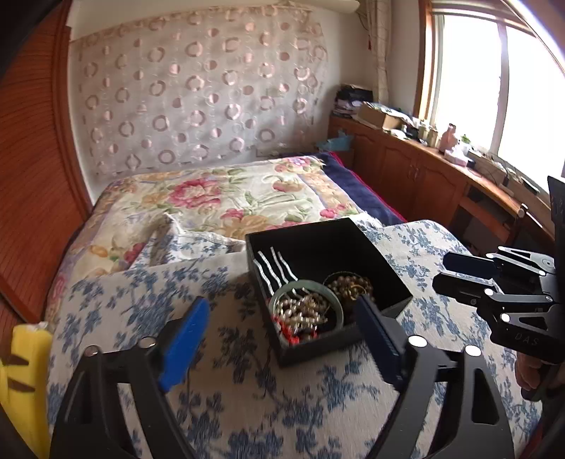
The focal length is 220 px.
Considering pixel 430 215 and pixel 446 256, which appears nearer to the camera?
pixel 446 256

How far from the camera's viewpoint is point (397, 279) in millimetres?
184

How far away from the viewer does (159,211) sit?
85.6 cm

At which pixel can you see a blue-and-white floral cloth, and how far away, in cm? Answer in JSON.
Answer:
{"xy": [247, 399], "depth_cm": 14.7}

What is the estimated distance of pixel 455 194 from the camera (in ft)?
3.115

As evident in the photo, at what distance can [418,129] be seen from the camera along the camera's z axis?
1327mm

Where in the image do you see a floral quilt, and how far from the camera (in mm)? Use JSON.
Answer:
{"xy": [226, 197], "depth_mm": 950}

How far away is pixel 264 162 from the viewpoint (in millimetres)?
1272

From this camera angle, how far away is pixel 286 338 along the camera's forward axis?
0.151 meters

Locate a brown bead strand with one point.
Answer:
(349,286)

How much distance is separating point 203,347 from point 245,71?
77.54 inches

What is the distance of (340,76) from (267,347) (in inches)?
92.13

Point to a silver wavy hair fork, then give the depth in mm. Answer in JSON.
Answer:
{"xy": [273, 264], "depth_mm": 235}

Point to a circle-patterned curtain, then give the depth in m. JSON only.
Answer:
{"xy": [198, 88], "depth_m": 1.369}

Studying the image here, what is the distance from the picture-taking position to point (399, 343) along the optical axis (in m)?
0.067

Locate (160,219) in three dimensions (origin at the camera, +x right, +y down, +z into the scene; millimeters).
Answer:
(-472, -80, 750)

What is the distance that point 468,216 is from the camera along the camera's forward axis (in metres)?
1.058

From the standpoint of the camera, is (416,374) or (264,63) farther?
(264,63)

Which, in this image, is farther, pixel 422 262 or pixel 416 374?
pixel 422 262

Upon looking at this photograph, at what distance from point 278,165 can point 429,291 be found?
1149 mm

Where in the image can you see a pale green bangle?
(306, 304)

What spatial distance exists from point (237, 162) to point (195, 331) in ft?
6.699

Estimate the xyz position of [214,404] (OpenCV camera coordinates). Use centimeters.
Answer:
(-5.7, 14.0, 13.9)
